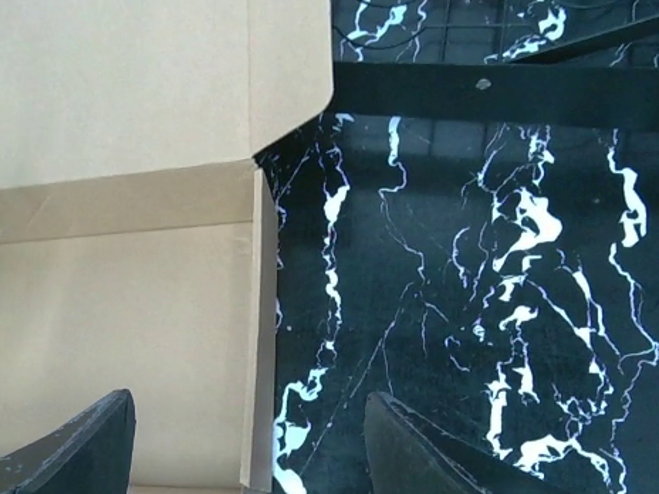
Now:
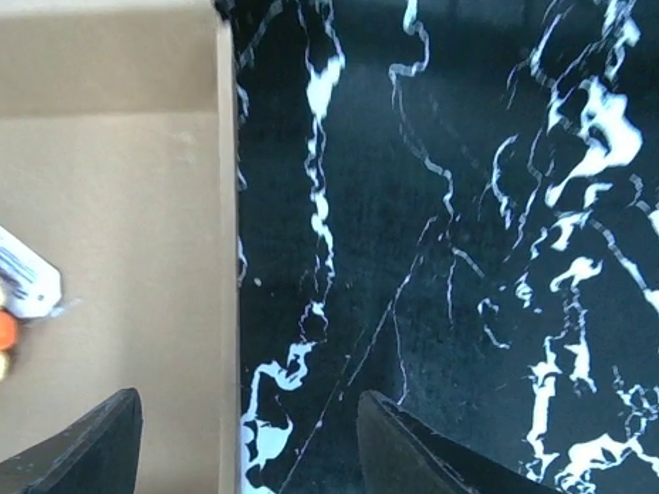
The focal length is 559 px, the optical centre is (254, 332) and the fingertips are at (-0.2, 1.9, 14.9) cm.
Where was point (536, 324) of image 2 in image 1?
[489, 353]
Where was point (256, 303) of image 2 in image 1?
[287, 342]
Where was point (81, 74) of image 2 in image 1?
[181, 204]
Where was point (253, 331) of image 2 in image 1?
[285, 360]
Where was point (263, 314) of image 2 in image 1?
[292, 349]
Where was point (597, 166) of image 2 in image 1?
[530, 243]
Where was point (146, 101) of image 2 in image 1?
[219, 218]
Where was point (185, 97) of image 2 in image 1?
[243, 214]
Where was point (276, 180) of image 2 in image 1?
[303, 263]
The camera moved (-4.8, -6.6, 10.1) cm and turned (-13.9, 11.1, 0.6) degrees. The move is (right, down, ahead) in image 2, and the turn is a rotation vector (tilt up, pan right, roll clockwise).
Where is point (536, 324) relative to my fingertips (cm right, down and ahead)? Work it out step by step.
Same point in image 1: (489, 353)
Lens distortion: small
With the camera's turn undone = (489, 353) rotated by (13.9, -11.1, -0.6) degrees = (372, 216)
Parallax in x = 372 - 536 = -164 px
Pixels from centre = 372 - 254 = 118 px
Depth = (focal length × move right - pixels from centre × move ahead) / parallax = (559 × (-4.8) - 118 × 10.1) / (-164) = (-2683.2 - 1191.8) / (-164) = -3875 / (-164) = 23.6 cm
Right of the camera = (x - centre x) × depth / focal length = (536 - 254) × 23.6 / 559 = 11.9 cm
Down from the camera = (y - centre y) × depth / focal length = (324 - 332) × 23.6 / 559 = -0.3 cm
From the fingertips = (right, down, depth) - fingertips = (11.9, -0.3, 23.6) - (-0.2, 1.9, 14.9) = (12.1, -2.2, 8.7) cm
Between the fingers? no
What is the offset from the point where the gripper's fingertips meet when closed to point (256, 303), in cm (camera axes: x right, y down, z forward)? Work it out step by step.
Same point in image 1: (287, 342)
Lens distortion: small
With the camera's turn undone = (287, 342) rotated by (13.9, -11.1, -0.6) degrees = (176, 204)
Parallax in y = 204 - 303 = -99 px
Pixels from centre = 204 - 332 = -128 px
Depth = (focal length × move down - pixels from centre × move ahead) / parallax = (559 × (-6.6) - (-128) × 10.1) / (-99) = (-3689.4 - (-1292.8)) / (-99) = -2396.6 / (-99) = 24.2 cm
Right of the camera = (x - centre x) × depth / focal length = (256 - 254) × 24.2 / 559 = 0.1 cm
Down from the camera = (y - centre y) × depth / focal length = (303 - 332) × 24.2 / 559 = -1.3 cm
From the fingertips = (right, down, depth) - fingertips = (0.1, -1.3, 24.2) - (-0.2, 1.9, 14.9) = (0.3, -3.2, 9.3) cm
Between the fingers? no
